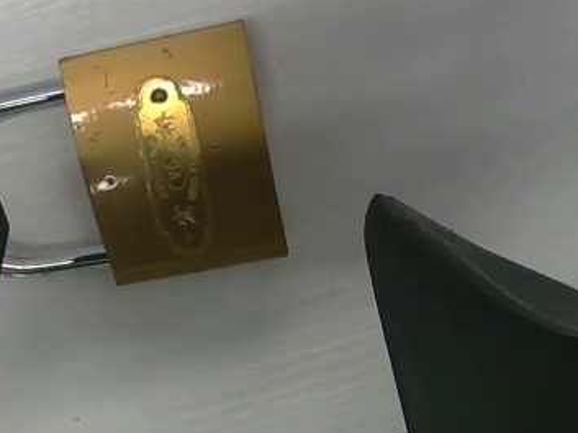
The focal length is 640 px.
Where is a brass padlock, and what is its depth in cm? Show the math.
Location: (167, 127)
Edge pixels: (74, 56), (118, 283)
Span in the image = sqrt((118 - 74)^2 + (283 - 56)^2) = 231 px
True span: about 6.5 cm
Distance = focal length * true span / span in the image = 640 * 6.5 / 231 = 18.0 cm
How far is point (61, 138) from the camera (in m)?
0.19
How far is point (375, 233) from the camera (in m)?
0.14
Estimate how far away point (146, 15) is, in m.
0.18
